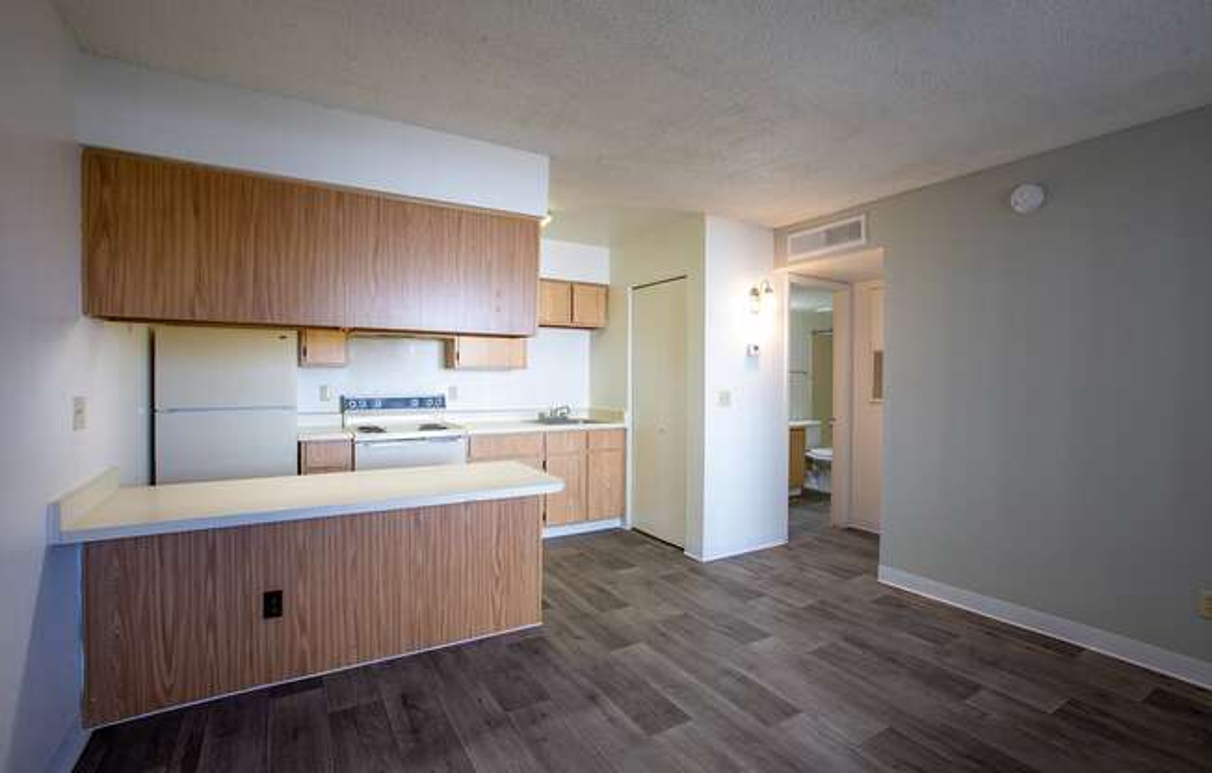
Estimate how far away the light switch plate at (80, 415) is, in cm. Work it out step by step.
Edge pixels: (79, 395), (79, 431)
True span ≈ 12.9 cm
Apparent span = 431 - 395 = 36 px
Focal length ≈ 550 px
Depth = focal length × true span / apparent span = 550 × 12.9 / 36 = 197.1 cm
